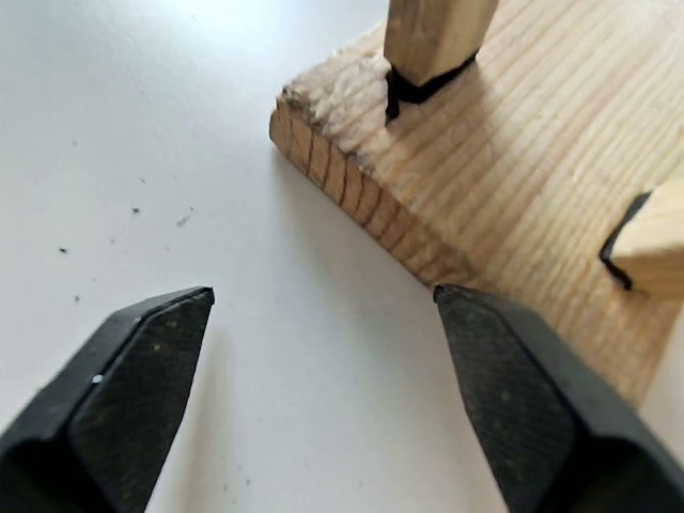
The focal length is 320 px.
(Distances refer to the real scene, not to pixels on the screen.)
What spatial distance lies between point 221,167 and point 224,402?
7.6cm

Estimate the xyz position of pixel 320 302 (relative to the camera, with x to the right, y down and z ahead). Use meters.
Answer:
(-0.005, 0.009, 0.104)

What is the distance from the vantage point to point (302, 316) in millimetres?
102

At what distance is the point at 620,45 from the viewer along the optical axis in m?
0.134

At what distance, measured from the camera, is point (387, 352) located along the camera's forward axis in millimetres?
103

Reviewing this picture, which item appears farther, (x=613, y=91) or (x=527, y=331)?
(x=613, y=91)

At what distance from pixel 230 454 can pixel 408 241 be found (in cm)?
8.2

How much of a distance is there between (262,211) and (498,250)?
2.99 inches

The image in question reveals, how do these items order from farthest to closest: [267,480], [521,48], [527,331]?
1. [521,48]
2. [267,480]
3. [527,331]

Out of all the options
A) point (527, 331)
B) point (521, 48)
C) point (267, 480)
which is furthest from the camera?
point (521, 48)

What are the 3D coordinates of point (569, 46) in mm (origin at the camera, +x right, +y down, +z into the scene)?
(92, -90, 127)

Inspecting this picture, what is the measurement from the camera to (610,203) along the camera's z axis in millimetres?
109

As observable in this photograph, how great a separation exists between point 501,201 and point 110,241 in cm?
12.1

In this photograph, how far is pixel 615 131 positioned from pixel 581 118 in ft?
0.046

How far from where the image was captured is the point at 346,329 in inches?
4.05

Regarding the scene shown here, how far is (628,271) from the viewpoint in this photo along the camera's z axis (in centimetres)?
10.1

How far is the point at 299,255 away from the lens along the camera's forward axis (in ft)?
0.354

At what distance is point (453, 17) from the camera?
85 millimetres

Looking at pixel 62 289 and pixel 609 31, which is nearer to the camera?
pixel 62 289

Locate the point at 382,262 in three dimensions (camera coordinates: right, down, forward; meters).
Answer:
(0.016, -0.004, 0.114)

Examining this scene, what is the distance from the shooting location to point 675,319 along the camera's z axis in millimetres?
104

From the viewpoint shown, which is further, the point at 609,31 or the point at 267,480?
the point at 609,31

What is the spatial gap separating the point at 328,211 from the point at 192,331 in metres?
0.059
